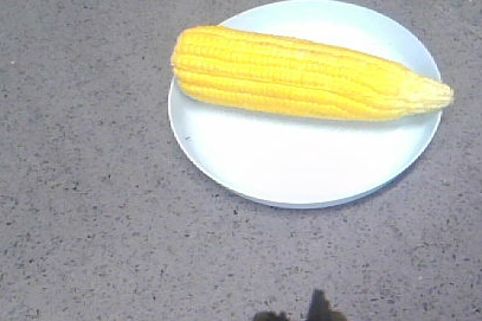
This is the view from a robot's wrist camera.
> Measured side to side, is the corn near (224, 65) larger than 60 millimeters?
No
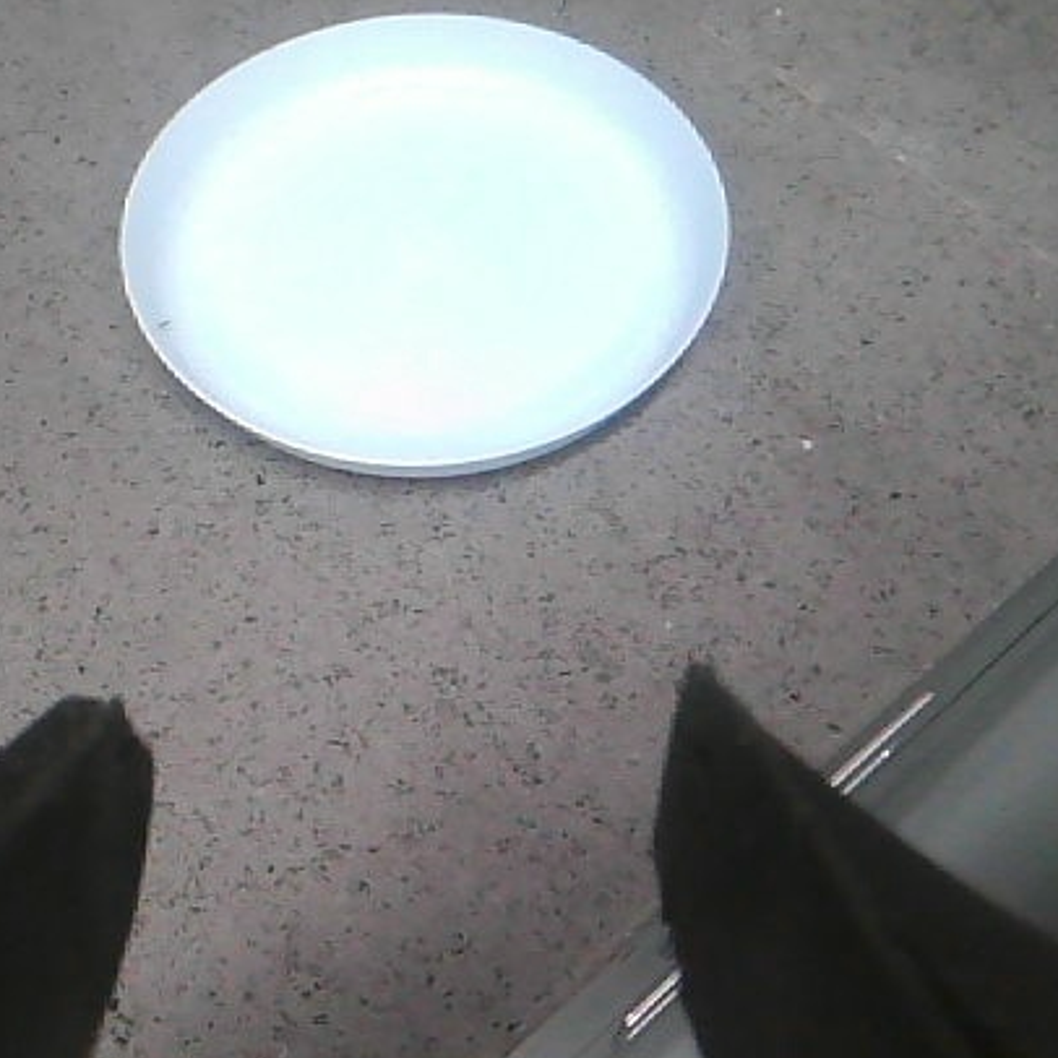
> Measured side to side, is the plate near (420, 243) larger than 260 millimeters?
No
